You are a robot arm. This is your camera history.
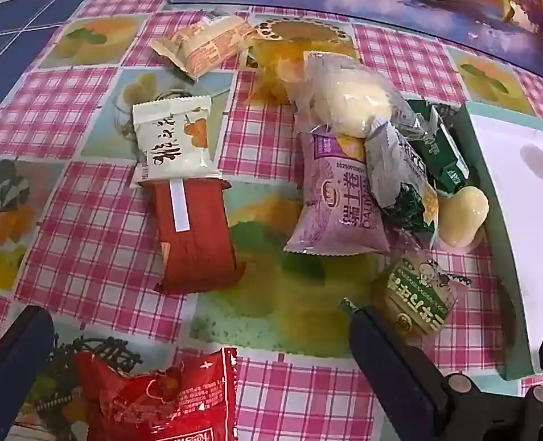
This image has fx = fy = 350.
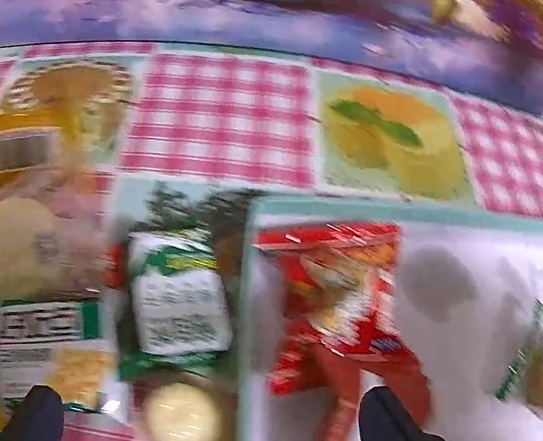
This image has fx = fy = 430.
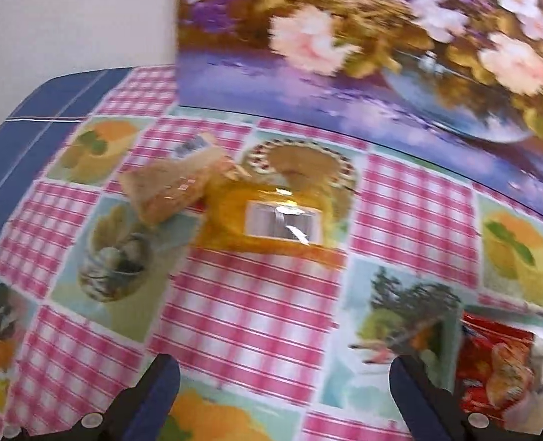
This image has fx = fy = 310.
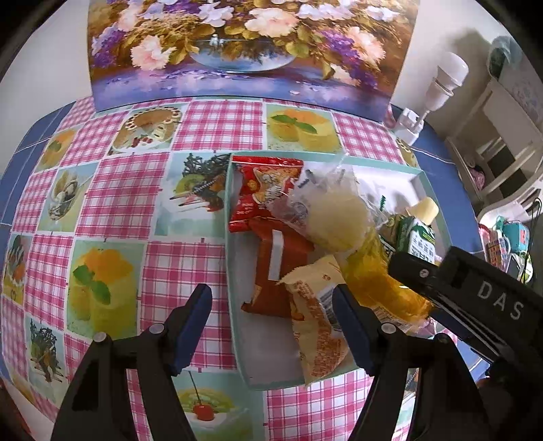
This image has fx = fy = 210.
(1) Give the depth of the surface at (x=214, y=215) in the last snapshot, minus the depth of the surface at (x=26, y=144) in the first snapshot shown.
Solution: -1.7 inches
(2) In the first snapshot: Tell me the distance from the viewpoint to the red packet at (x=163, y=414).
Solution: 5.4 inches
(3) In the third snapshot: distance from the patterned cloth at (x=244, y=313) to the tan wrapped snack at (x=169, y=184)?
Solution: 4.7 inches
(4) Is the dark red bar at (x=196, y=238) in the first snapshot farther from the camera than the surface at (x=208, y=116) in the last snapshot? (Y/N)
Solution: N
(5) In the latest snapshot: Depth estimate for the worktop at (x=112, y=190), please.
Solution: 8.2 inches
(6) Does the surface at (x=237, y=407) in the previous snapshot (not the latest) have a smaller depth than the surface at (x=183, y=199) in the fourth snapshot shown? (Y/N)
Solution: Y
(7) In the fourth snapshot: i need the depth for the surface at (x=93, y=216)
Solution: 7.5 inches
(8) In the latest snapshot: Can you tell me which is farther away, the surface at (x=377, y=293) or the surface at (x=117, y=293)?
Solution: the surface at (x=117, y=293)
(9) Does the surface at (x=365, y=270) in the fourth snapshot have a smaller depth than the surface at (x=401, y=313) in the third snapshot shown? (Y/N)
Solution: Y
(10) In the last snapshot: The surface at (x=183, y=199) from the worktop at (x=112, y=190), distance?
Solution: 4.3 inches
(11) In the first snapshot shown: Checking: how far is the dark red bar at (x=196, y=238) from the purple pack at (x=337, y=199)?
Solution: 3.3 inches
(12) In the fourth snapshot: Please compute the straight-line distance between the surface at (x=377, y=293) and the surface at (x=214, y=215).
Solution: 6.7 inches
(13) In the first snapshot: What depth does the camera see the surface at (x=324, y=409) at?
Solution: 7.0 inches
